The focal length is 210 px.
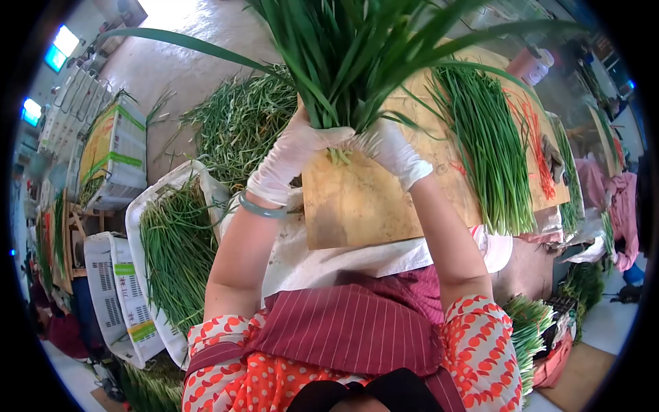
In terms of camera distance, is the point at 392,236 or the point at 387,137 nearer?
the point at 387,137

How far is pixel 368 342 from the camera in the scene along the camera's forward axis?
18.8cm

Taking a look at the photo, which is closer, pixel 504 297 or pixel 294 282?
pixel 294 282

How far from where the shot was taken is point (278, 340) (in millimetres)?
178

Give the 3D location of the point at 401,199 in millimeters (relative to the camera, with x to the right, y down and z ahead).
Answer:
(132, -11, 383)

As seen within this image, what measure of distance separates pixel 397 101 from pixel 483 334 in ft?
1.502

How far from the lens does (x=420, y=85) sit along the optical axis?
0.424 meters

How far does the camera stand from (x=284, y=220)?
455 millimetres

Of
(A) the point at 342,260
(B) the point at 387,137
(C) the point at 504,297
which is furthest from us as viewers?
(C) the point at 504,297

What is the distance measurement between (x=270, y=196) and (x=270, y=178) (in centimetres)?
2.3

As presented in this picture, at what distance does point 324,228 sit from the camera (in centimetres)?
37.7

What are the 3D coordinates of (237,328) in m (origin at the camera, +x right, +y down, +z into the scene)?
(-0.106, 0.139, 0.191)

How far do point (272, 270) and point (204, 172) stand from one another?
1.203ft

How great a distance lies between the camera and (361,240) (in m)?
0.372

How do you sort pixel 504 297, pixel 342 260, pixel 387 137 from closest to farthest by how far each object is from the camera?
pixel 387 137
pixel 342 260
pixel 504 297

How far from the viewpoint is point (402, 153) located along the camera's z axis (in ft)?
0.808

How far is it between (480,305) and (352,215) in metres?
0.262

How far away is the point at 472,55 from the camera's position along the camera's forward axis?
45.8 centimetres

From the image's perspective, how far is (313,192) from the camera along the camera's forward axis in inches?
15.23

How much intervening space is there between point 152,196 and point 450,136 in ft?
3.034

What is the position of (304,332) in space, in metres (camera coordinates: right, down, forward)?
(-0.029, 0.135, 0.194)

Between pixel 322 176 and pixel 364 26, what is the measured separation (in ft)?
0.885
